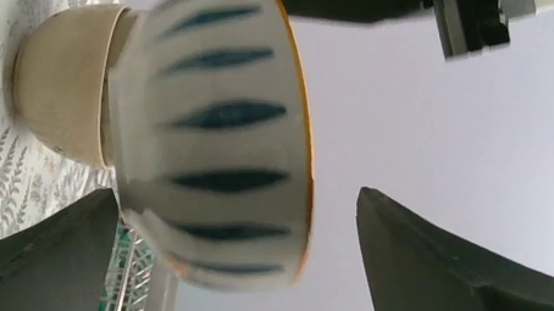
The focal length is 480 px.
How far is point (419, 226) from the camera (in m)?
0.106
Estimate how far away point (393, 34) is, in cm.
67.8
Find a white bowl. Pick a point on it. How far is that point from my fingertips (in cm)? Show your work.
Where the fingertips would meet: at (235, 197), depth ≈ 14.9 cm
White bowl: at (210, 118), depth ≈ 12.0 cm
Ahead = object depth − fingertip depth = 12.0 − 14.9 = -2.9 cm
Right of the fingertips ≈ -0.6 cm
Down from the fingertips ≈ -2.3 cm
Distance = √(ahead² + right² + down²) = √((-2.9)² + (-0.6)² + (-2.3)²) = 3.7 cm
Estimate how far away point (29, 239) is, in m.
0.098
